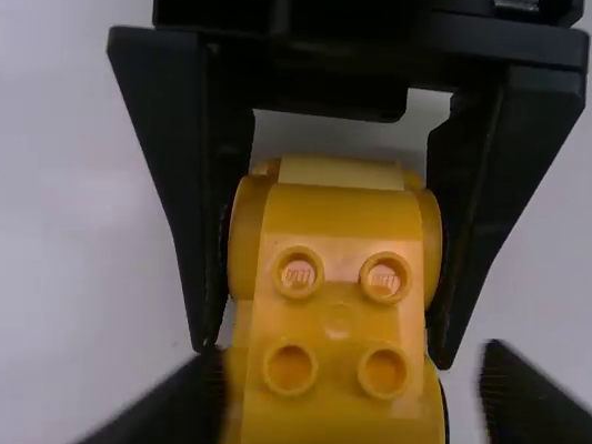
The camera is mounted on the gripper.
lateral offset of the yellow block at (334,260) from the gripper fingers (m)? 0.004 m to the left
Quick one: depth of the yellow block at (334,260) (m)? 0.084 m
